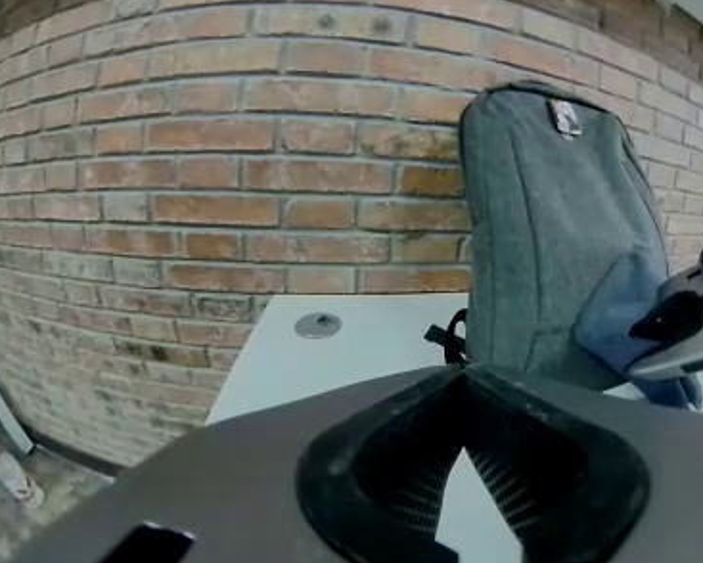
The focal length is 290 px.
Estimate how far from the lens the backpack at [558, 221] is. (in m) Somewhere near 0.224 metres.
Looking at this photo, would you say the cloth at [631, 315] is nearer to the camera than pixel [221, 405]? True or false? true
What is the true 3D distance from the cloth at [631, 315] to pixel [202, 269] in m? Just about 0.621 metres.
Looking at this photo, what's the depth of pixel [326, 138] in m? The camera is 0.416 metres from pixel [326, 138].
